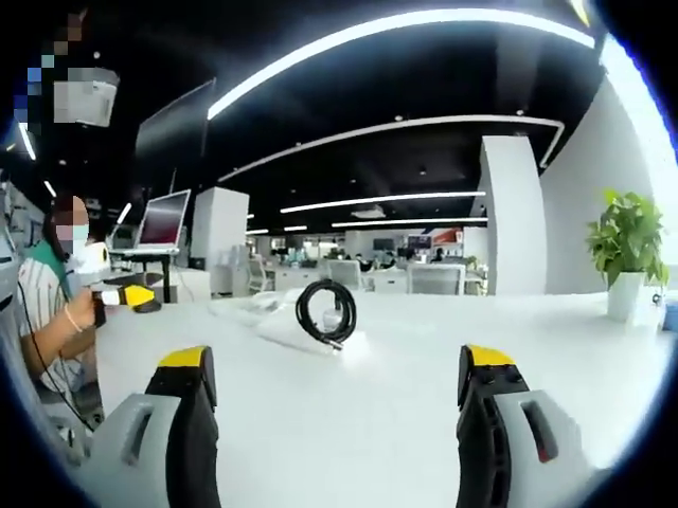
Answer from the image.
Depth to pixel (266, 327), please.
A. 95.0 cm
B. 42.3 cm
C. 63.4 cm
B
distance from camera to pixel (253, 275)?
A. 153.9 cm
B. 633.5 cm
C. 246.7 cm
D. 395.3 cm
D
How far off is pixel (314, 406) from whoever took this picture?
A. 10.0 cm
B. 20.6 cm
B
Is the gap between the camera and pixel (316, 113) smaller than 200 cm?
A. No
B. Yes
A
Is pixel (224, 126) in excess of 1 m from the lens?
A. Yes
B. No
A
